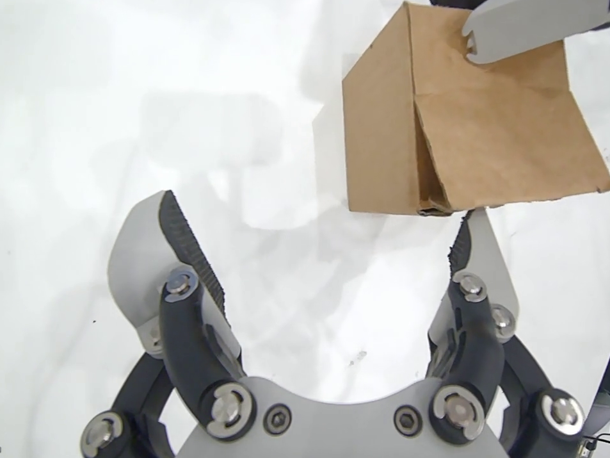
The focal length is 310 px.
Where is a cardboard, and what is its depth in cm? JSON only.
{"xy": [442, 134], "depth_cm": 11.1}
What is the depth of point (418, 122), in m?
0.114
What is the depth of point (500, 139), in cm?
11.6
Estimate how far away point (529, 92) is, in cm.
12.4
